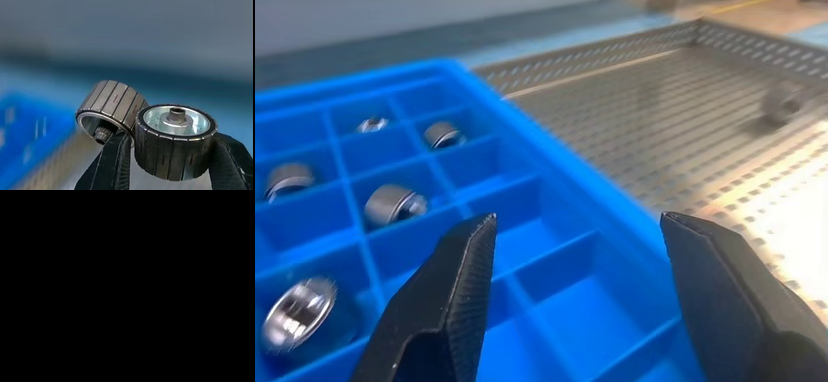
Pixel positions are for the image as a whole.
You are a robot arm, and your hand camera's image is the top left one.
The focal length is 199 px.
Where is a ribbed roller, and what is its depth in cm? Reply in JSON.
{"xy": [173, 141], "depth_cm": 7.7}
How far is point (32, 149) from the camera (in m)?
0.308
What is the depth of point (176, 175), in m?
0.084
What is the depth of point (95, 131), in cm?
10.7
